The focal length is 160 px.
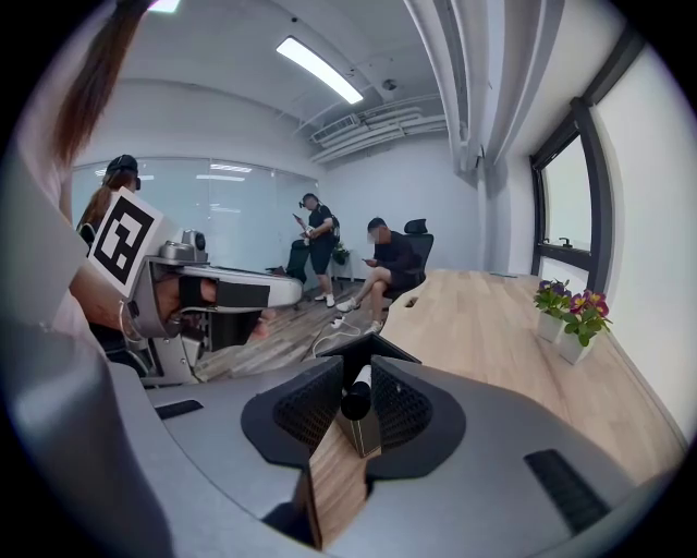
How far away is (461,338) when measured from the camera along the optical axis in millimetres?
350

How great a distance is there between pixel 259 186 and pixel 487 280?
3.171 metres

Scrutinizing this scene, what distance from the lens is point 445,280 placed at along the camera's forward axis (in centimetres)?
85.2

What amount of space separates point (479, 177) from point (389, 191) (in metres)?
1.508

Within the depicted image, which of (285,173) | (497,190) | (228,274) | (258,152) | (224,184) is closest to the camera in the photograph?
(228,274)

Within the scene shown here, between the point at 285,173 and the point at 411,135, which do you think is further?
the point at 285,173

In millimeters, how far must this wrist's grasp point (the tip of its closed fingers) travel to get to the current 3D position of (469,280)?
941

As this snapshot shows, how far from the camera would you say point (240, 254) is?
2199mm

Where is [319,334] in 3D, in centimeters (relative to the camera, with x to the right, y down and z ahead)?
(-41.0, 63.6, 176.8)

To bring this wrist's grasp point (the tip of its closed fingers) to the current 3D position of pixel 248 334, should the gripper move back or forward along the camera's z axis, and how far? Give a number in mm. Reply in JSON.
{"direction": "forward", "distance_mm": 52}

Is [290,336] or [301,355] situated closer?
[301,355]

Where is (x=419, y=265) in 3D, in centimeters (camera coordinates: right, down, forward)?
(70.3, -13.3, 174.9)

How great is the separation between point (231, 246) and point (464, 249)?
356.4 centimetres

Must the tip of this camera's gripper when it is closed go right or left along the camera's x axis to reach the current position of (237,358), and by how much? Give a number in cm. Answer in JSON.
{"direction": "left", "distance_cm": 115.6}

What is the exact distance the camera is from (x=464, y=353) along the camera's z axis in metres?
0.297

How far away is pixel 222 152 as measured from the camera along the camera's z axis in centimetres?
165.7

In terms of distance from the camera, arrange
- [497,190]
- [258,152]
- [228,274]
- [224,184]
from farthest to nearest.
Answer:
[258,152], [224,184], [497,190], [228,274]

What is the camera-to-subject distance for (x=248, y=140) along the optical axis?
1.904 metres

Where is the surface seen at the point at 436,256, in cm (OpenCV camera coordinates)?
(133.6, -34.7, 258.3)

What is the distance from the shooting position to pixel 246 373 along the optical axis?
3.745 ft

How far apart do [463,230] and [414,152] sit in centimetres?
155.2

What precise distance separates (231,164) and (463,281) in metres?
3.201

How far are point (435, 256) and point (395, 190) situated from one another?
1.347 metres

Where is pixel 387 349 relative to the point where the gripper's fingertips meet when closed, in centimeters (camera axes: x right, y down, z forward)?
(4.5, 3.5, 8.4)

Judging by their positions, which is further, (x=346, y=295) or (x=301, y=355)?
(x=346, y=295)

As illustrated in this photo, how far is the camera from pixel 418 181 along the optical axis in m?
2.417

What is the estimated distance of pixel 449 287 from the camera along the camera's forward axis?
73.1 cm
